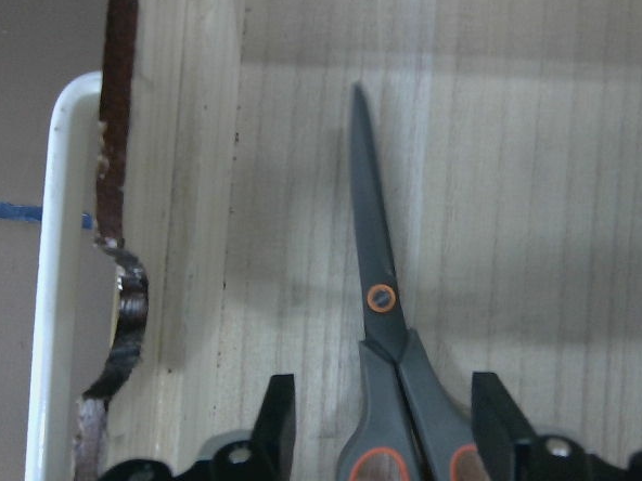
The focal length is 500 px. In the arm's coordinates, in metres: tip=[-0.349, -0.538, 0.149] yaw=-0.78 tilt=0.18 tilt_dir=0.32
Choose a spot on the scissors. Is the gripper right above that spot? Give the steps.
Scissors: at (411, 421)
Spot straight below the gripper: (369, 374)
Offset right in the image: about 0.016 m
Offset up in the image: about -0.019 m
Image right, in the arm's axes = (cos(yaw), sin(yaw)) = (cos(-0.78), sin(-0.78)) = (0.711, -0.703)
Image up, in the arm's axes = (-sin(yaw), cos(yaw)) = (0.703, 0.711)
Move = offset right * image right + offset up * image up = 0.016 * (0.711, -0.703) + (-0.019) * (0.703, 0.711) = (-0.002, -0.025) m
Goal = tip + move = (-0.349, -0.538) + (-0.002, -0.025) = (-0.351, -0.563) m
Distance to move = sqrt((-0.002)^2 + (-0.025)^2) = 0.025 m
Lined up (within 0.02 m)? 0.025 >= 0.02, so no
